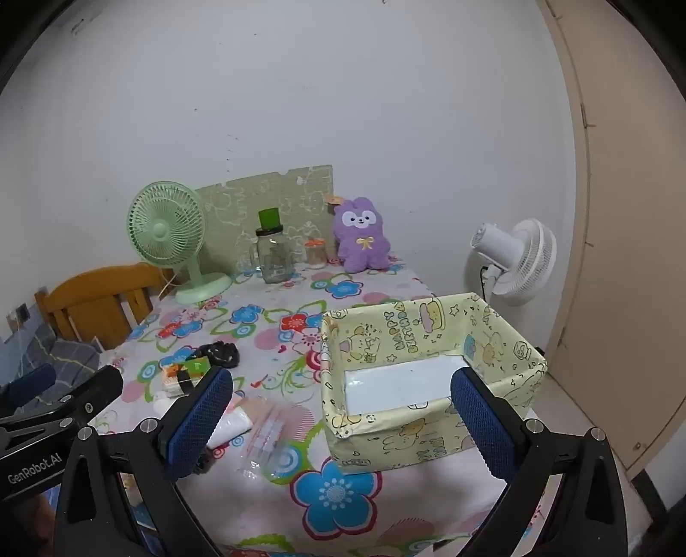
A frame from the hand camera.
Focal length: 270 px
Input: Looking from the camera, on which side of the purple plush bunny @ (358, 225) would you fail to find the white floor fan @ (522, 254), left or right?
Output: left
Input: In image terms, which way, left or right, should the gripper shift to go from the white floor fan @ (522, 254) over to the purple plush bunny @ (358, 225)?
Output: left
